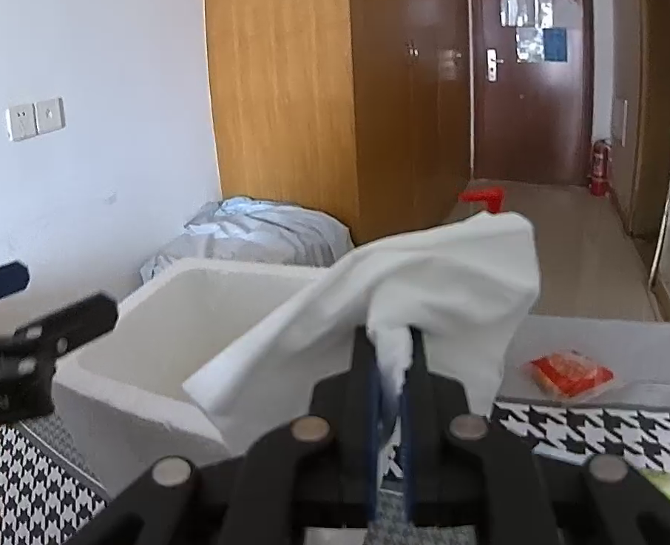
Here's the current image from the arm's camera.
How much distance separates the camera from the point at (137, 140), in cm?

131.0

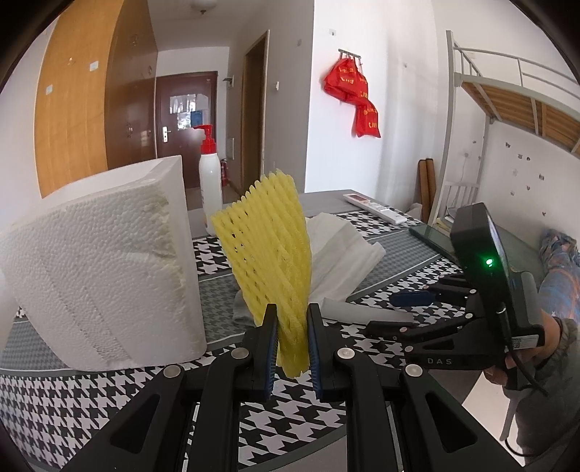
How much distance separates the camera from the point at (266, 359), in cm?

7.5

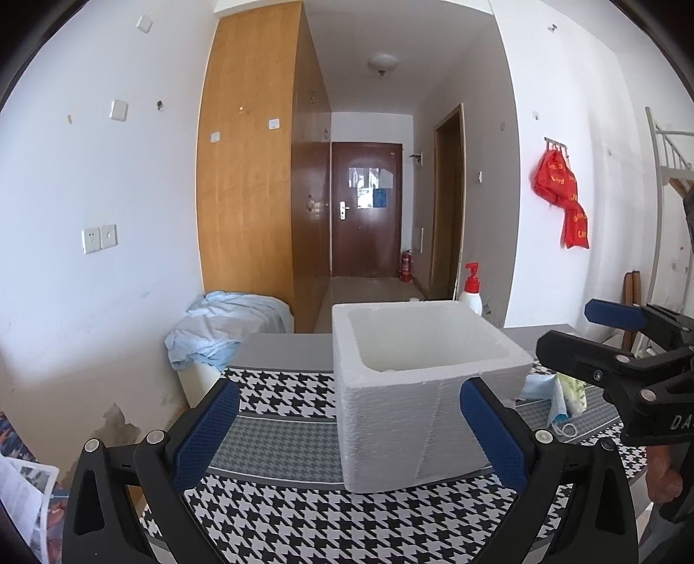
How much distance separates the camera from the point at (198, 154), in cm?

120.5

